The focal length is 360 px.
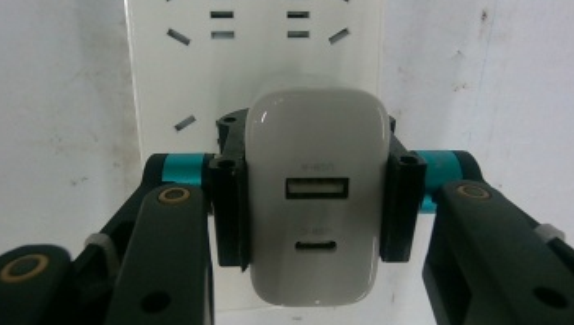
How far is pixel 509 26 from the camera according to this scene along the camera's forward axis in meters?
0.163

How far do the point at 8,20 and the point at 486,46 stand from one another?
0.199m

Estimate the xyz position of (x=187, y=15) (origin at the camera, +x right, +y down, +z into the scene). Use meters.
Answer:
(-0.032, -0.047, 0.112)

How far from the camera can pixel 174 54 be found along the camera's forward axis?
0.376ft

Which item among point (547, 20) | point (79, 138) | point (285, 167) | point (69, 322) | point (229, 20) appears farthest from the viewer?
point (547, 20)

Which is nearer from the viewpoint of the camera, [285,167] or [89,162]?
[285,167]

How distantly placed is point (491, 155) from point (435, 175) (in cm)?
11.8

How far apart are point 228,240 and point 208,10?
0.246 feet

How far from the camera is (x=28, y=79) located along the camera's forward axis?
0.135 m

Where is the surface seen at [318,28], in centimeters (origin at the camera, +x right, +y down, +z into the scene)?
(1.0, -4.5, 12.0)

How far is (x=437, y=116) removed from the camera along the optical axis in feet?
0.550

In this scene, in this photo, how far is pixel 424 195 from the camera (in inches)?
3.20

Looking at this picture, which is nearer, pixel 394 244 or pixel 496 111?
pixel 394 244

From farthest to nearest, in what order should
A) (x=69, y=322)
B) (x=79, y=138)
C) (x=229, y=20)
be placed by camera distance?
(x=79, y=138)
(x=229, y=20)
(x=69, y=322)

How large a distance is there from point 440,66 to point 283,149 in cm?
11.5

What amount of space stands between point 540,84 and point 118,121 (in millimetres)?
194

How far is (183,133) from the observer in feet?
0.399

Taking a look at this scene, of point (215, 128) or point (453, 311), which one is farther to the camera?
point (215, 128)

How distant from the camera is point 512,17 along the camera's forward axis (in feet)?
0.532

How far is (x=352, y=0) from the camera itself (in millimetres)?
120

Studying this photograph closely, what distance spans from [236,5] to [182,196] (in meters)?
0.072

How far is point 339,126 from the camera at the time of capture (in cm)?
8.0

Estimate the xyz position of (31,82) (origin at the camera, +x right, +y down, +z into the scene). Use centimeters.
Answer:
(-10.1, -3.2, 13.5)
